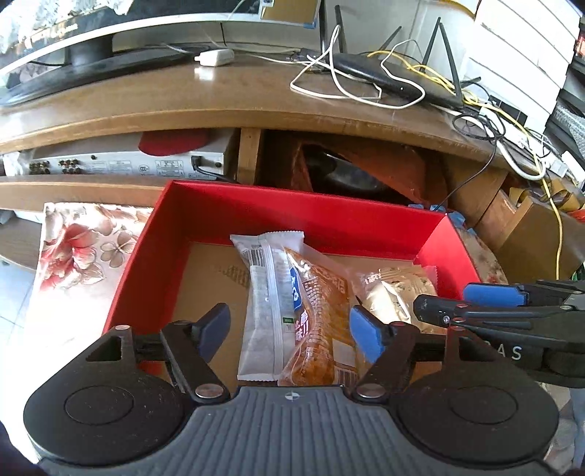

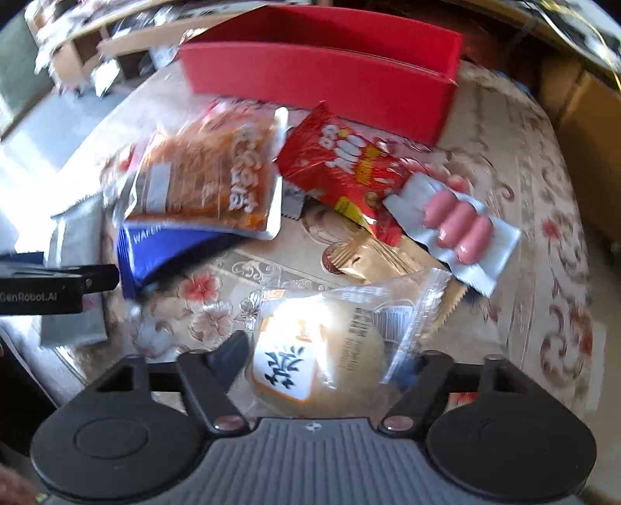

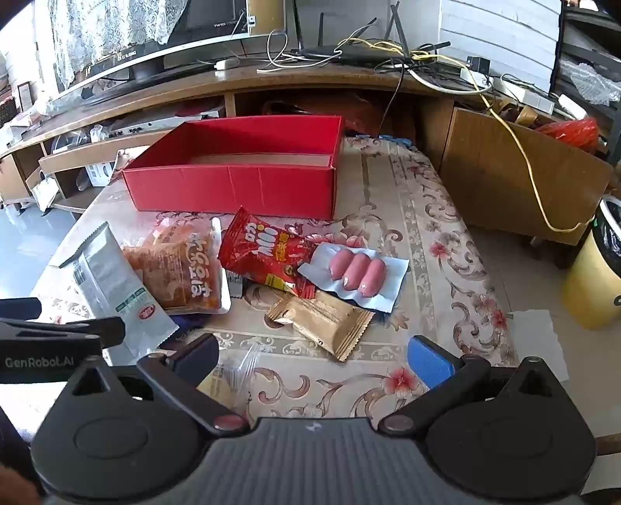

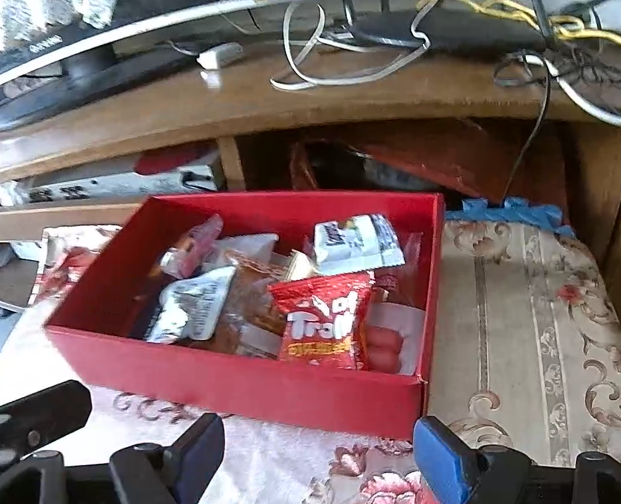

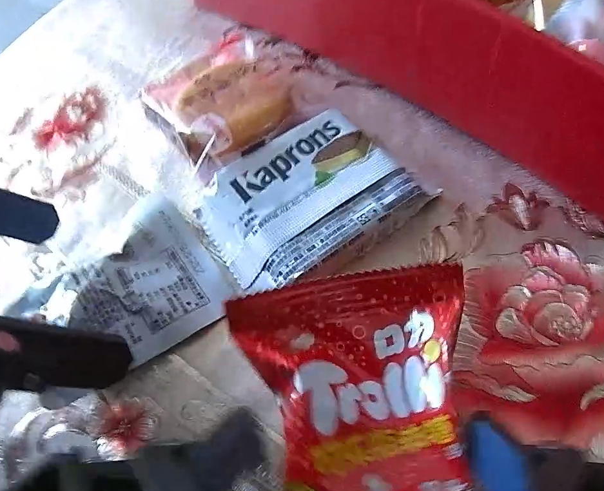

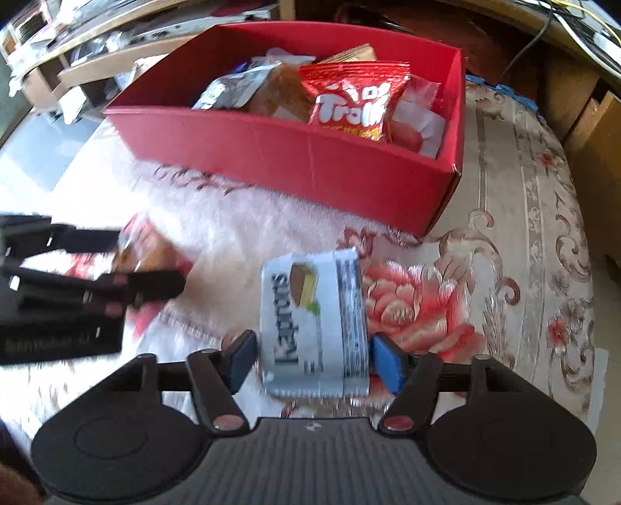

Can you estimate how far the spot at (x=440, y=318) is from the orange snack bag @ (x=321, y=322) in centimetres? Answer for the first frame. 8.2 cm
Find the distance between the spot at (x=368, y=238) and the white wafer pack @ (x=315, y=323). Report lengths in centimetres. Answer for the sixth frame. 7.9 cm
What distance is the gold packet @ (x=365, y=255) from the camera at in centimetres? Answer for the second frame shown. 17.4 cm
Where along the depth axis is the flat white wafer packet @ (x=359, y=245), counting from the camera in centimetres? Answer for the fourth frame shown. 31.9 cm
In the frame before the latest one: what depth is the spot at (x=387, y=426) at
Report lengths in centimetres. 12.4 cm
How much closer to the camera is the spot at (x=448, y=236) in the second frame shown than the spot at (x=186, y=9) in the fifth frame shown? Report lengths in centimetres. 11.2 cm
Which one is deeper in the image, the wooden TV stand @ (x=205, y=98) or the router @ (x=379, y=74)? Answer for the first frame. the router
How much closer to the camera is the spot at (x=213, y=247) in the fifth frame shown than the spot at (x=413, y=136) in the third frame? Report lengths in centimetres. 38.4 cm
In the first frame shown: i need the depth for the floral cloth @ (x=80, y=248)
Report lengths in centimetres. 23.5 cm
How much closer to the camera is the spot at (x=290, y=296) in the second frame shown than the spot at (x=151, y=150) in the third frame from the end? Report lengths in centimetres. 42.1 cm
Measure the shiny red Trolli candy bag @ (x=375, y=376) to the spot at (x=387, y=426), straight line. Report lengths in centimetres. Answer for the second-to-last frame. 1.4 cm
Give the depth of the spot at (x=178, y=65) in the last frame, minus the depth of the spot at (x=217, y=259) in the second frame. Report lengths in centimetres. 4.2 cm
